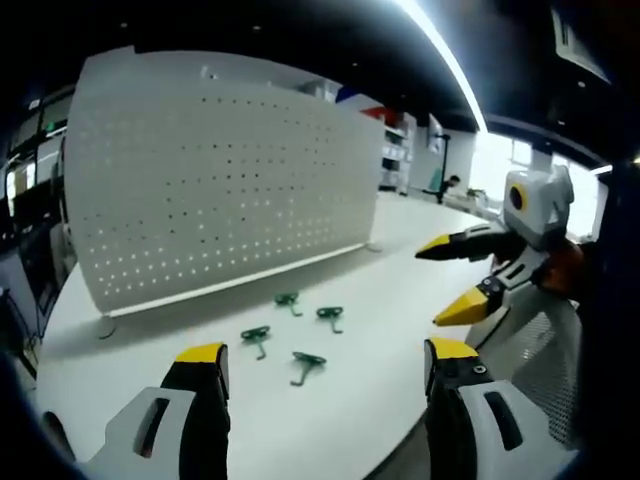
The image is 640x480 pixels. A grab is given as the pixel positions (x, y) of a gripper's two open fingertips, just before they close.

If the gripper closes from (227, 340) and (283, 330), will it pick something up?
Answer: Yes

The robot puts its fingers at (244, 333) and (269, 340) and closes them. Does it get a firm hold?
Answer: No

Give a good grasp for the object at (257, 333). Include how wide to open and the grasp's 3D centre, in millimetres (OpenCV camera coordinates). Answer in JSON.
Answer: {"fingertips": [[253, 327], [258, 348]], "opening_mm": 42, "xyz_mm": [-95, 130, 269]}

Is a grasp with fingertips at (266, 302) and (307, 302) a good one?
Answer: No

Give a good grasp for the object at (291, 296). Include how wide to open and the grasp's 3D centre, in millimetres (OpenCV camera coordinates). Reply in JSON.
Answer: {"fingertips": [[262, 300], [311, 299]], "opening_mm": 86, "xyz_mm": [-64, 97, 359]}

